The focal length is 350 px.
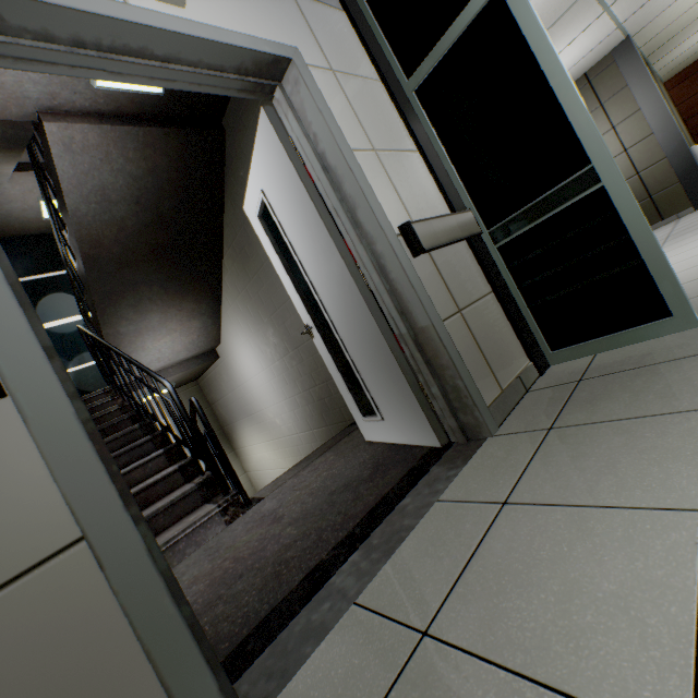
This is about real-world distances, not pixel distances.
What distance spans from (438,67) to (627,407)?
215 cm

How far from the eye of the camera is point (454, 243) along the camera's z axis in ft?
6.72

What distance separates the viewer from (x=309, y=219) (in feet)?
6.51

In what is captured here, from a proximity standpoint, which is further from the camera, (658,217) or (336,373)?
(658,217)

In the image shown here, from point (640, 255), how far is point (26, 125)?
4403 millimetres

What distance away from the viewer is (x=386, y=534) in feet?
4.44

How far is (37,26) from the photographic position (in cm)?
113

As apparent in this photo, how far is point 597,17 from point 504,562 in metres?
7.54

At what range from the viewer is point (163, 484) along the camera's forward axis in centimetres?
284

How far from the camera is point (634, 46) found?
6.11m

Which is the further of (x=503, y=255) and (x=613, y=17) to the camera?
(x=613, y=17)

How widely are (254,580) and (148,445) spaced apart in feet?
7.84

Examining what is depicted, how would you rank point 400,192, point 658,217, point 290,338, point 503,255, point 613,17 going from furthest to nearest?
point 658,217 > point 613,17 > point 290,338 > point 503,255 > point 400,192

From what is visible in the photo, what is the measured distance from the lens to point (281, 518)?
81.9 inches

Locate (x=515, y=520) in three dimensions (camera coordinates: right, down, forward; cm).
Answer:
(51, 53, 107)

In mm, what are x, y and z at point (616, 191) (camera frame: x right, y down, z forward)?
(1339, -788, 1745)

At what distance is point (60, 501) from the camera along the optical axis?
0.78 metres

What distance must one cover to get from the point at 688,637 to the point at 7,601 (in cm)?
126

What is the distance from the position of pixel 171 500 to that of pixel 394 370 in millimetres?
1943

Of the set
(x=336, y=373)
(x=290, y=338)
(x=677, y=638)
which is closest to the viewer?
(x=677, y=638)

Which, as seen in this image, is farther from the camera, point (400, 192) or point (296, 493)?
point (296, 493)

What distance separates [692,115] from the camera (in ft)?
32.7

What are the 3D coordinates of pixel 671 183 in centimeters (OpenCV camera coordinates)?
(593, -304, 642)
